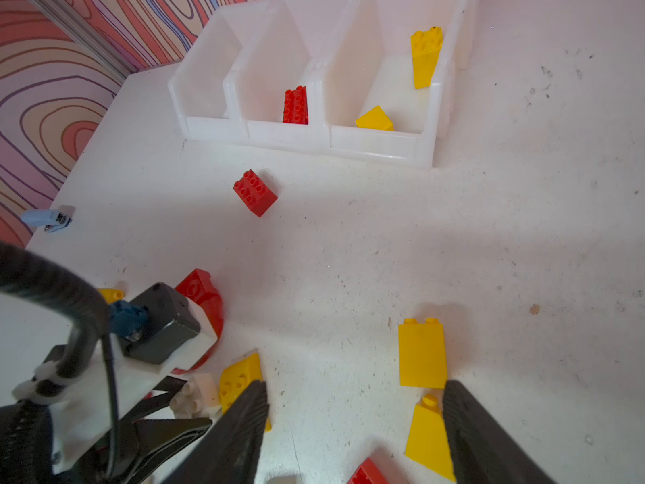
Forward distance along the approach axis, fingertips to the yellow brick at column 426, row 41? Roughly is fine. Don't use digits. twenty-eight centimetres
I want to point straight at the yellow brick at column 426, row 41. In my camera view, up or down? up
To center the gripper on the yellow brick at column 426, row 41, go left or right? right
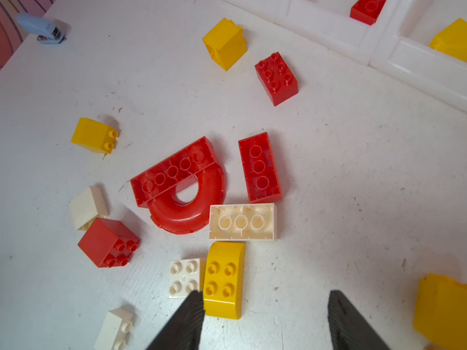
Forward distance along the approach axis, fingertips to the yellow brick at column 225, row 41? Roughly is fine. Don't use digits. twenty-five centimetres
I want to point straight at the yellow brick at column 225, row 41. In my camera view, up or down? up
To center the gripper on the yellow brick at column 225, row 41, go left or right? left
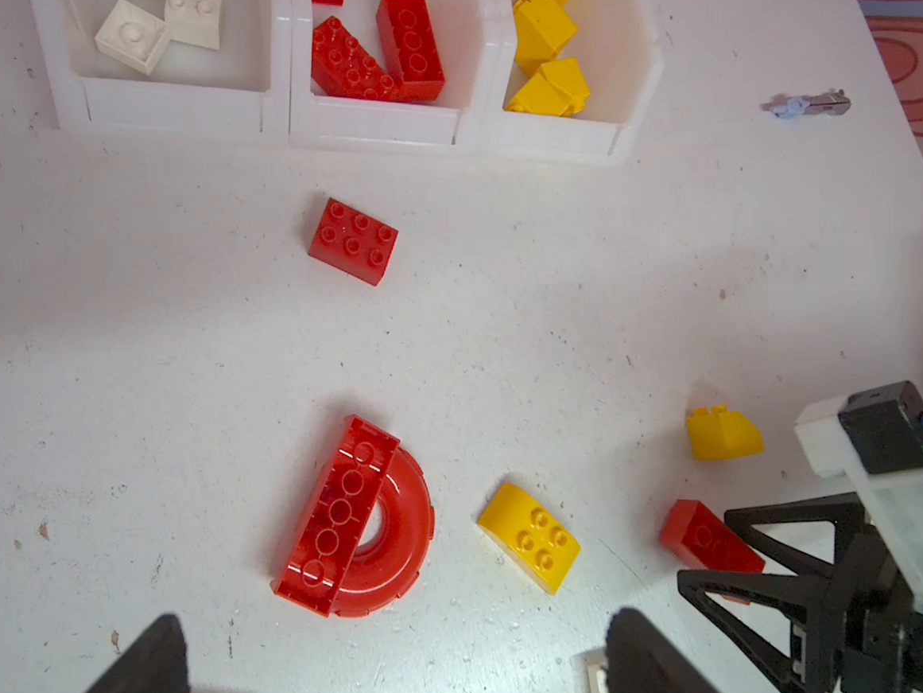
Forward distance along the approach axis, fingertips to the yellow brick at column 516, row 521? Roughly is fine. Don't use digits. eighteen centimetres
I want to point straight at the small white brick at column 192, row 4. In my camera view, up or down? up
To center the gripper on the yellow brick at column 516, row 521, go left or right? right
